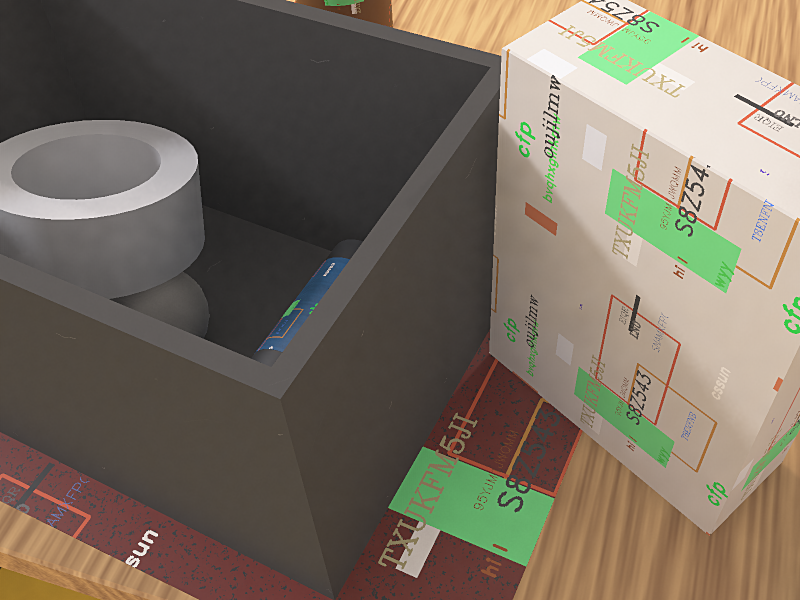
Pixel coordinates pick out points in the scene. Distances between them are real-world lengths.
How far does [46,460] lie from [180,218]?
0.484 feet

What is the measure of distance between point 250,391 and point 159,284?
195 mm

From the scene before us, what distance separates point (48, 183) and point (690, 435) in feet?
1.203

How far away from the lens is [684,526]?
445 millimetres

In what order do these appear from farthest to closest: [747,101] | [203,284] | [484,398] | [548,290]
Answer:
[203,284], [484,398], [548,290], [747,101]

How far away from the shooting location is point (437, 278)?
0.407 meters

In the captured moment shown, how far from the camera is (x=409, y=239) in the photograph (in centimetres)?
35.8

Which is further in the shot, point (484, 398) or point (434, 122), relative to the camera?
point (484, 398)

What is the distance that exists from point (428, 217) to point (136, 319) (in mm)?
121

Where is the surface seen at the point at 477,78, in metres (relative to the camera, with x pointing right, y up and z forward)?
(0.035, 0.100, 0.415)

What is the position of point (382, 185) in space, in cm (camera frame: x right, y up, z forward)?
(-1.0, 6.3, 50.0)

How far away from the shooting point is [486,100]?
15.42 inches

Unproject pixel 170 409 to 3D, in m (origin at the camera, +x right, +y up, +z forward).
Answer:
(-0.088, -0.042, 0.352)

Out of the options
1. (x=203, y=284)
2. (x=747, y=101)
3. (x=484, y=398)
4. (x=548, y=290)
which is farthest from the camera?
(x=203, y=284)

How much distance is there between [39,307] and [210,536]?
163 millimetres

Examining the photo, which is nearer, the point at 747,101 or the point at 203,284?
the point at 747,101

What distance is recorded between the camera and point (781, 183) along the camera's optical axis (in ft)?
0.995

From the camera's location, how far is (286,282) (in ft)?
1.817

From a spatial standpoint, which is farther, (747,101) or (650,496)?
(650,496)

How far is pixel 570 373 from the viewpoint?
1.501 feet

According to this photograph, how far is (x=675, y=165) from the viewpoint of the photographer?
322 millimetres

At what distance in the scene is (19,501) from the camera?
47.1cm

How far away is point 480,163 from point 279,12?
0.128 meters
